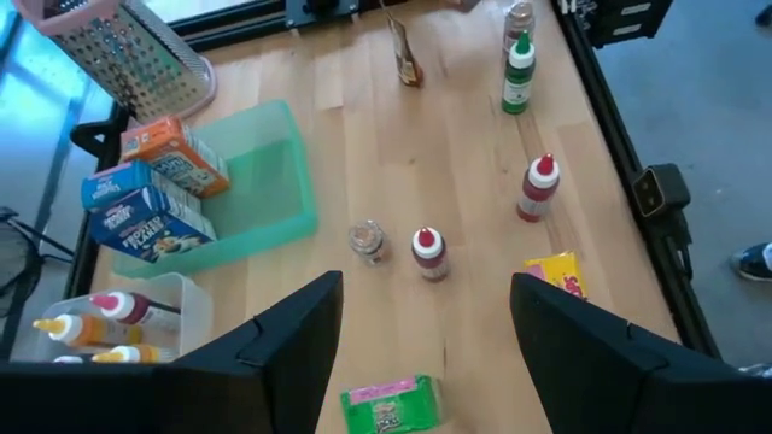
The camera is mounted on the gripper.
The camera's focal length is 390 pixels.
left or right from the gripper to the green packet seen at 389,403 ... left
forward gap from the fingertips along the gripper's pointing direction to the green packet seen at 389,403 (centimeters) ... 13.6
EE-frame vertical error the green packet seen at 389,403 (centimeters) ... down 17.7
